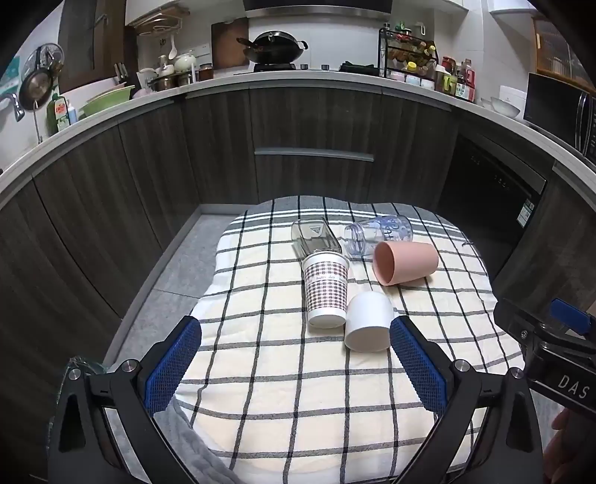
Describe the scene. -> A gripper with blue finger pads reaches over a table covered with a cream checked cloth, where several cups and glasses lie together. Behind it is a kitchen with dark wood-grain cabinets and a pale counter. The counter holds a black wok, a rack of bottles and other cooking items.
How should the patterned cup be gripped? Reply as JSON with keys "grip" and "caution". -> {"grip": "close the fingers gently around its sides", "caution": "it looks like a paper cup, so squeezing hard could crush it"}
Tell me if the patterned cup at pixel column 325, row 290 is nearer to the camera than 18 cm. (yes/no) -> no
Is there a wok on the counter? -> Yes, a black one.
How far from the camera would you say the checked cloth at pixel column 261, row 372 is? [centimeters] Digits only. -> 26.8
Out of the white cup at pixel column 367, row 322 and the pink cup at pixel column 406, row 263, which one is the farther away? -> pink cup
